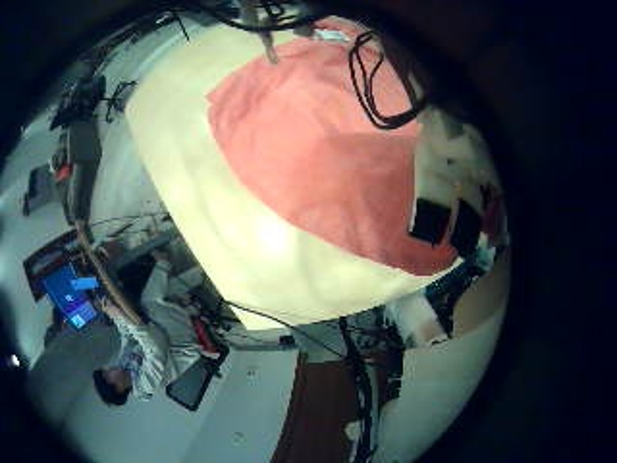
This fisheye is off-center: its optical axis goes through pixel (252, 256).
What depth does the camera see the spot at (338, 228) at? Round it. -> 0.17 metres.
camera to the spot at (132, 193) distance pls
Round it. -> 1.30 metres.
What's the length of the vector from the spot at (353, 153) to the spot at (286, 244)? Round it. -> 0.17 metres.
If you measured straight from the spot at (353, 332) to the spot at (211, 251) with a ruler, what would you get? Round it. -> 0.67 metres.
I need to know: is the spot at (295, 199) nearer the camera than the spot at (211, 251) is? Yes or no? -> Yes.
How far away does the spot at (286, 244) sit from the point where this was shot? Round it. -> 0.24 metres.
